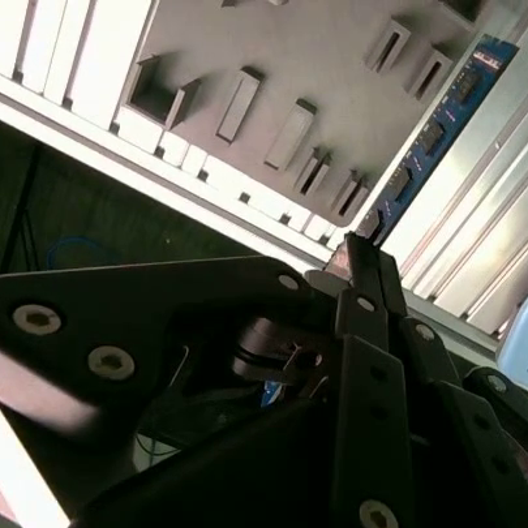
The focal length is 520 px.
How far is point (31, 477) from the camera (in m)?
0.069
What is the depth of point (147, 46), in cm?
38.5
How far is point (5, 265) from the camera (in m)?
1.223
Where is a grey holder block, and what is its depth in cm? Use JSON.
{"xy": [394, 38], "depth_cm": 36.1}
